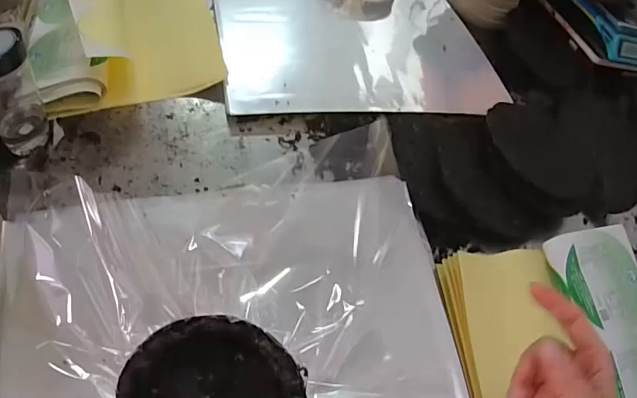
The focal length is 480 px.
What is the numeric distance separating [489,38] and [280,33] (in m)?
0.428

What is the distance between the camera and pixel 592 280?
0.595 metres

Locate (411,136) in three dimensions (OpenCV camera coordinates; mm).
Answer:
(138, -93, 694)

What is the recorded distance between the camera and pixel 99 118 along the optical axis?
25.44 inches

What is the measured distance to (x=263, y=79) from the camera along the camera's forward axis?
71.0 cm

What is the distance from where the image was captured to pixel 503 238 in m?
0.651

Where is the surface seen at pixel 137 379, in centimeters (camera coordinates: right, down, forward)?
(-16.2, 16.4, 39.0)

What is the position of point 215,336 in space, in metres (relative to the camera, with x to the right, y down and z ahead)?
(-0.095, 0.128, 0.424)

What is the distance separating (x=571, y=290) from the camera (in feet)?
1.902

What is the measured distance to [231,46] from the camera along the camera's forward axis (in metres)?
0.748

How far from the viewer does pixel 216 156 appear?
0.641 m

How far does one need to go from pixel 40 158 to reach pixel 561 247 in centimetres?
75.6

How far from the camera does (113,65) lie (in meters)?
0.669

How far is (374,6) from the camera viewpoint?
930mm
